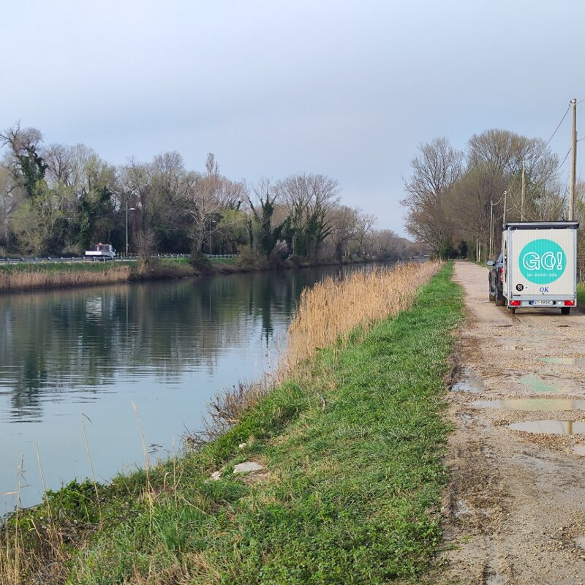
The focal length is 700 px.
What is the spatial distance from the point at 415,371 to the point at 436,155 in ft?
238

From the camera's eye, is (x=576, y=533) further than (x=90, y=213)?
No

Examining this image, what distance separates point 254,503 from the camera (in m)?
5.47

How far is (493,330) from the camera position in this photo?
15750mm

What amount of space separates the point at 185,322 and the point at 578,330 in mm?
17998

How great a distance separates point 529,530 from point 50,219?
6424cm

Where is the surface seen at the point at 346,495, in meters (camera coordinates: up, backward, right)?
(-1.57, -5.43, 0.42)

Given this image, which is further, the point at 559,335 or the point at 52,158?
the point at 52,158

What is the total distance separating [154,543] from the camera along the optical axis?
5141 mm

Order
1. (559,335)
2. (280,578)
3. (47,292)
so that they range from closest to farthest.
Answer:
1. (280,578)
2. (559,335)
3. (47,292)

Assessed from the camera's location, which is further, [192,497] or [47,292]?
[47,292]

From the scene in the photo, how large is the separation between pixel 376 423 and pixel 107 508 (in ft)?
9.71

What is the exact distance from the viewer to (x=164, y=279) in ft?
198

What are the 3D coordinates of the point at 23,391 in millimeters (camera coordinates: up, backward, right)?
(-2297, -16250, -6246)

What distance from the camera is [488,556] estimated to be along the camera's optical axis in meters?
4.27

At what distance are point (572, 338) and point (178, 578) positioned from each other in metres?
11.7

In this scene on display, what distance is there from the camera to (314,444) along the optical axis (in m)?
7.23

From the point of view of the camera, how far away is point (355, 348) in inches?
529

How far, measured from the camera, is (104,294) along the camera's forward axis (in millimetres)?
45250

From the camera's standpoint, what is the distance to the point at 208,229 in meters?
78.3

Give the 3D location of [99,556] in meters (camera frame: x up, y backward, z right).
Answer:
(-1.93, -5.12, -1.41)

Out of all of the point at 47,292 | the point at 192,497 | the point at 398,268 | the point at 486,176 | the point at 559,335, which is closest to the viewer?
the point at 192,497

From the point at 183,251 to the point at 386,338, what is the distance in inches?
2625
